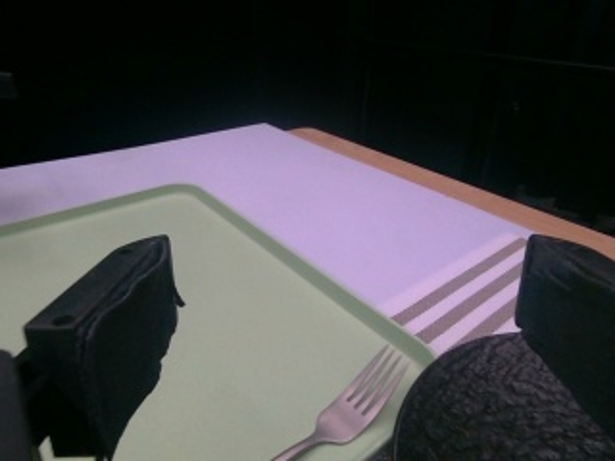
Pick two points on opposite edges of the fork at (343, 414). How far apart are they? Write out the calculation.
Actual size ≈ 2.3 cm
Opposite edges: (331, 402), (361, 431)
Apparent size = sqrt((361 - 331)^2 + (431 - 402)^2) = 42 px
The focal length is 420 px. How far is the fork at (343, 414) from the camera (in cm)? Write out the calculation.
Depth = focal length * actual size / apparent size = 420 * 2.3 / 42 = 23.0 cm
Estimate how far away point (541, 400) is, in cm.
23.3
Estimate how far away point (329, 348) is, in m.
0.279
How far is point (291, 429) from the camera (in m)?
0.227
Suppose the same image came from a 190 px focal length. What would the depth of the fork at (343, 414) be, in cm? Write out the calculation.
Depth = focal length * actual size / apparent size = 190 * 2.3 / 42 = 10.4 cm
